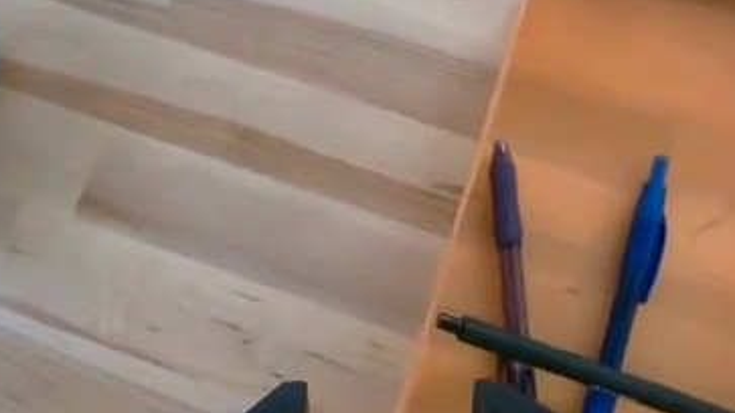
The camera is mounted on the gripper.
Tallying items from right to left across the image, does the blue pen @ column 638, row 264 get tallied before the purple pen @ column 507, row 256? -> yes
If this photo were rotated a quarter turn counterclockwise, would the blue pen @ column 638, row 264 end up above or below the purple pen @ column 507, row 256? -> above
